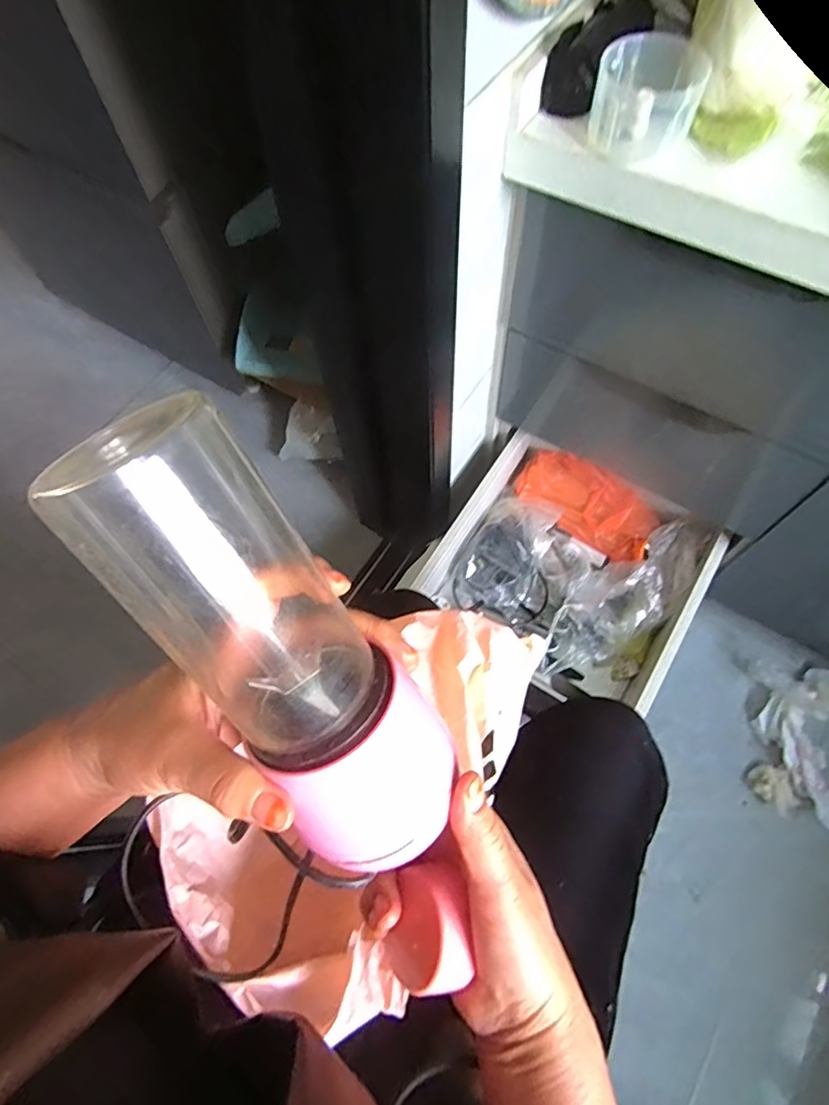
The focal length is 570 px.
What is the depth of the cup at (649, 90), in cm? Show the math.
Edges: (639, 32), (639, 164)
True size ≈ 11.6 cm
Size in pixels = 164 − 32 = 132 px
Depth = focal length × true size ÷ size in pixels = 570 × 11.6 ÷ 132 = 50.1 cm
